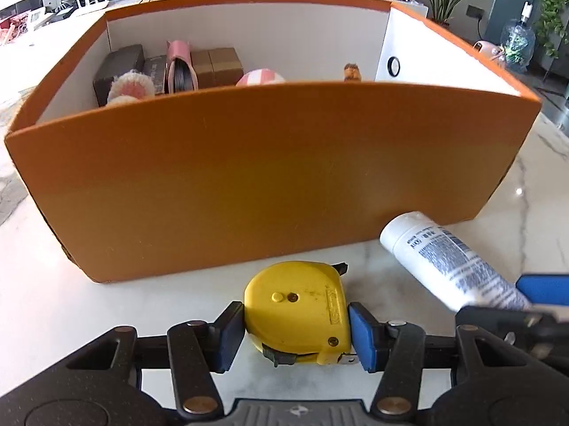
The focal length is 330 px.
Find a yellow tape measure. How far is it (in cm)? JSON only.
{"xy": [297, 311], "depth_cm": 14.4}
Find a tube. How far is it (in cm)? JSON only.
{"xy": [444, 262], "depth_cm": 17.2}
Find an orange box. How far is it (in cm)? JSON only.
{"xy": [253, 183], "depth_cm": 15.4}
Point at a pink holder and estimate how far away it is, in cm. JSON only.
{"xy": [180, 68], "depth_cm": 21.8}
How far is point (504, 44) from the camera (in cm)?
181.8
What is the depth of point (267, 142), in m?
0.137
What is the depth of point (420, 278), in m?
0.183
